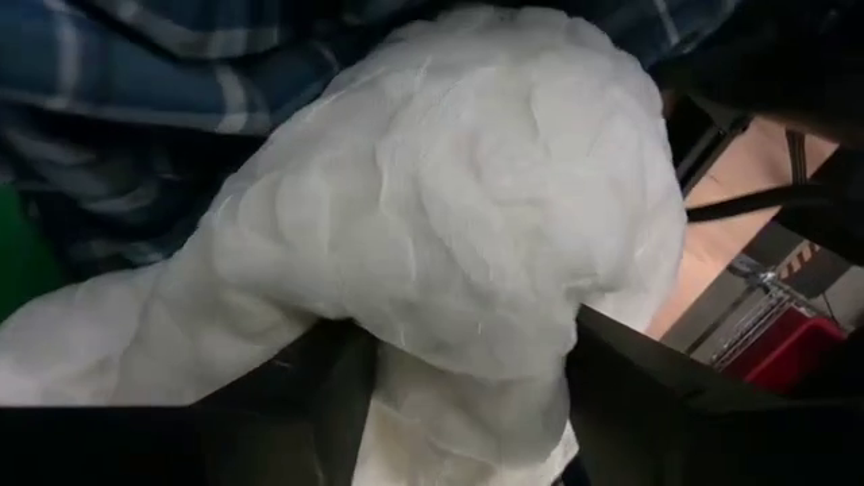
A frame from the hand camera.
Query: Which way should the plaid shirt at (151, 85) slide to get closer to the centre of the photo, left or right?
Result: right
Query: If the two vertical halves of the frame changed places, would the part of the plaid shirt at (151, 85) be found to the left of the centre line?
Result: no
